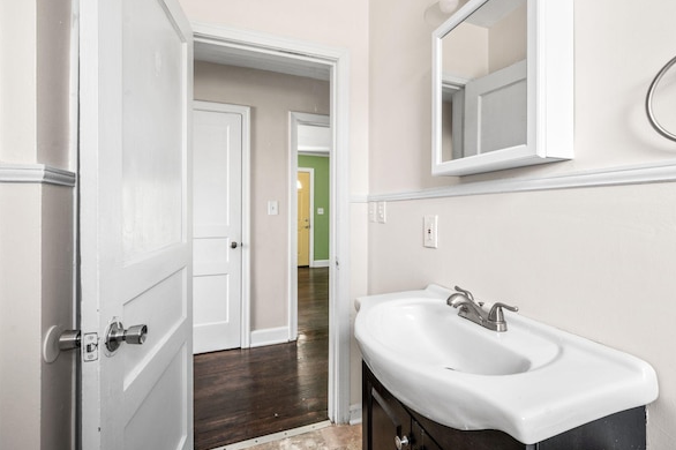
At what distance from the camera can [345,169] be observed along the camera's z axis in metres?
1.74

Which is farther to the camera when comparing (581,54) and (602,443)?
(581,54)

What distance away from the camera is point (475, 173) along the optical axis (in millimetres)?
1042

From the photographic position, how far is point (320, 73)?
270 centimetres

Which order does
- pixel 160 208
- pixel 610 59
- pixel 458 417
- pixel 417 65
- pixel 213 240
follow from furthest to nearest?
1. pixel 213 240
2. pixel 417 65
3. pixel 160 208
4. pixel 610 59
5. pixel 458 417

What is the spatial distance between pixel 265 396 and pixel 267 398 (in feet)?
0.09

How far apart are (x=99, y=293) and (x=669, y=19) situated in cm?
126

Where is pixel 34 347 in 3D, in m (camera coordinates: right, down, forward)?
(-0.71, 0.29, 0.79)

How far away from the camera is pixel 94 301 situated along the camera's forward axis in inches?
29.3

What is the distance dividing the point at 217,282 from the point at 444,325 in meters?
2.11

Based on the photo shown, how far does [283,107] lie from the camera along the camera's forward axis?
9.19 ft

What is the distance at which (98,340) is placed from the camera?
2.45ft

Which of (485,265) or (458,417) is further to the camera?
(485,265)

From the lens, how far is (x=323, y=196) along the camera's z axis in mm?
7029

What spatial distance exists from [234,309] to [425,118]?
2130 millimetres

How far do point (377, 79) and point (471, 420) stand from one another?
162cm

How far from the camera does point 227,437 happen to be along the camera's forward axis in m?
1.68

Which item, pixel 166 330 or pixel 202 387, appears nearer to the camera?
pixel 166 330

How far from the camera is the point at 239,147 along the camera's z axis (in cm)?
267

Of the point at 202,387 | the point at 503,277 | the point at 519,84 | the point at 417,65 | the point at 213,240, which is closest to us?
the point at 519,84

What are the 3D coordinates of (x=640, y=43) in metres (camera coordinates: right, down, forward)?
(0.59, -0.35, 0.62)

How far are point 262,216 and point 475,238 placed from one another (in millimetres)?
2049

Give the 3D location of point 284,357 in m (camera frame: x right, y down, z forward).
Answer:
(-0.41, 1.02, 2.58)
